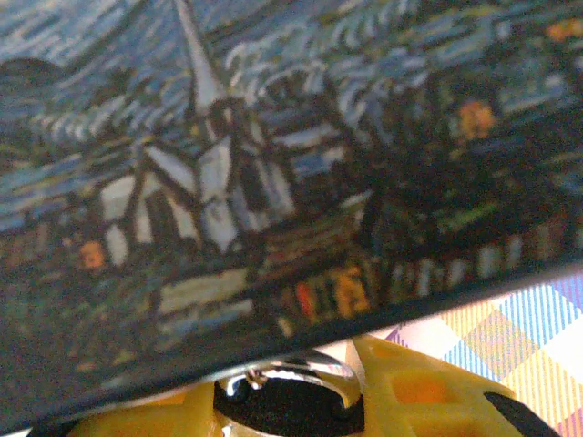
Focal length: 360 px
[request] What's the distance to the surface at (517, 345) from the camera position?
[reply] ~61.3 centimeters
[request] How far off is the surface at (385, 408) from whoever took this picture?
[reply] ~6.1 centimeters
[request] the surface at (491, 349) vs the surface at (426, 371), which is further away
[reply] the surface at (491, 349)
